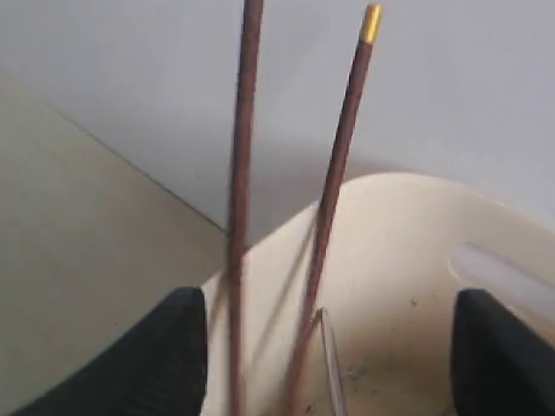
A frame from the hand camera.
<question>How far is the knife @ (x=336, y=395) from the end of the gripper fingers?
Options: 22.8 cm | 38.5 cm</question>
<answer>22.8 cm</answer>
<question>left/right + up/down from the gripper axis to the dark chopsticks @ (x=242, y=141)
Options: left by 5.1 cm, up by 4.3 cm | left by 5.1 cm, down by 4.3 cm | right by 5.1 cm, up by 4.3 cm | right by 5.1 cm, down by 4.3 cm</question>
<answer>left by 5.1 cm, down by 4.3 cm</answer>
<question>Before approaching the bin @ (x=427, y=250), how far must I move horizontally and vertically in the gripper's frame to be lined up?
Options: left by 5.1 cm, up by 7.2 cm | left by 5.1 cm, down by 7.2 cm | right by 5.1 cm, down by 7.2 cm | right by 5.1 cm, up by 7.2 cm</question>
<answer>right by 5.1 cm, down by 7.2 cm</answer>
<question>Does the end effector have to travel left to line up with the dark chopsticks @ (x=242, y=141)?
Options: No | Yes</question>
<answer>Yes</answer>
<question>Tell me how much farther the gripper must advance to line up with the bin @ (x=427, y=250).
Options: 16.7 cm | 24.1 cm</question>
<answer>16.7 cm</answer>
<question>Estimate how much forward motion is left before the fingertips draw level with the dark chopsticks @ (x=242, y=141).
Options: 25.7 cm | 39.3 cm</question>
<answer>25.7 cm</answer>
